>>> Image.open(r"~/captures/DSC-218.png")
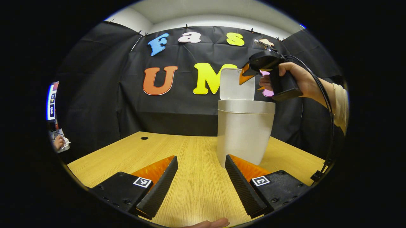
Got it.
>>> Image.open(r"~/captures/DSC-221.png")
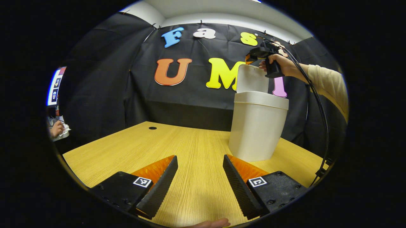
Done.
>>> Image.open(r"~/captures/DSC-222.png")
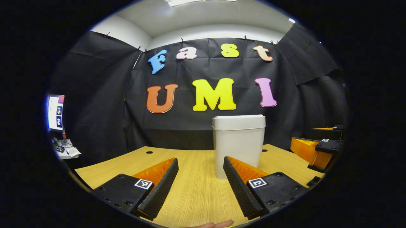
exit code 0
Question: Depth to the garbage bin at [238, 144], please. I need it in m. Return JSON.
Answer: {"result_m": 0.293}

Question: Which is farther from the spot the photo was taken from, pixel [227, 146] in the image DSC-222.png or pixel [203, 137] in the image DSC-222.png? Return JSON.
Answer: {"result": "pixel [203, 137] in the image DSC-222.png"}

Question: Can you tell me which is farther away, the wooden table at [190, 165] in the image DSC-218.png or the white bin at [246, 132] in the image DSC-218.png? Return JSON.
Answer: {"result": "wooden table"}

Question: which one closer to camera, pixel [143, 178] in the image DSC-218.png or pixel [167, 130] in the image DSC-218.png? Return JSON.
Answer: {"result": "pixel [143, 178] in the image DSC-218.png"}

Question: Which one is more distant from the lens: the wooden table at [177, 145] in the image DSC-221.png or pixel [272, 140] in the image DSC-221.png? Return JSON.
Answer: {"result": "wooden table at [177, 145] in the image DSC-221.png"}

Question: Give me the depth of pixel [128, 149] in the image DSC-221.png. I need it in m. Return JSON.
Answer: {"result_m": 0.271}

